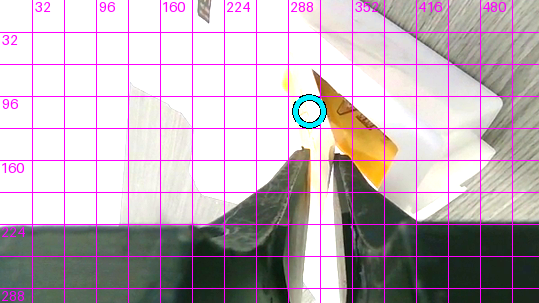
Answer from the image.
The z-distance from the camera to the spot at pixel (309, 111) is 6 inches.
